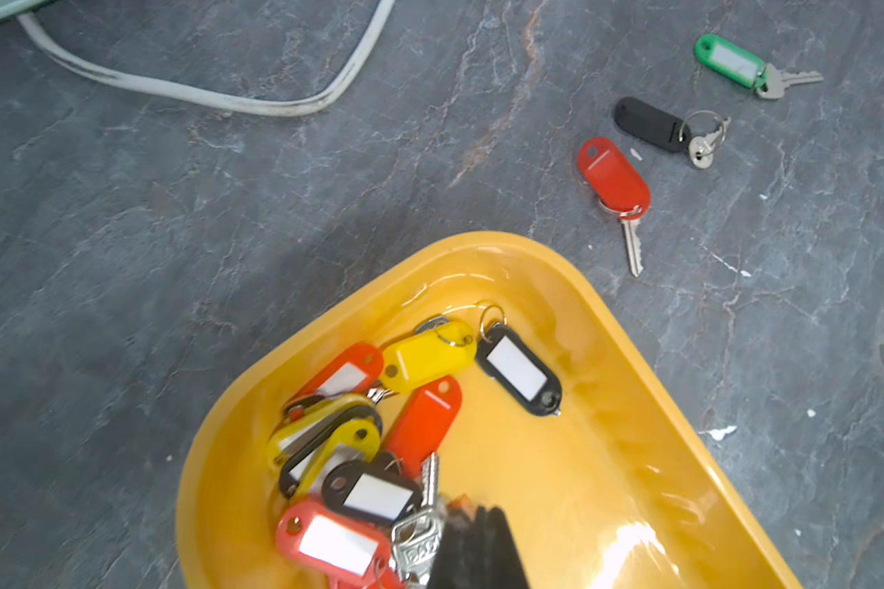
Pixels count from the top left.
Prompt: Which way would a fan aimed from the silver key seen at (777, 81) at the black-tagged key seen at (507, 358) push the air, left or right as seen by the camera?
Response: left

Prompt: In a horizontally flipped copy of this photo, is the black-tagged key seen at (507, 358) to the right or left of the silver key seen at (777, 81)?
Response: right

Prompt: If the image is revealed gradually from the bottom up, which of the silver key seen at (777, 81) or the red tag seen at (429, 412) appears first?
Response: the red tag

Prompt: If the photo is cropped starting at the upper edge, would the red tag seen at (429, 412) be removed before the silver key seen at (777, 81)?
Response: no

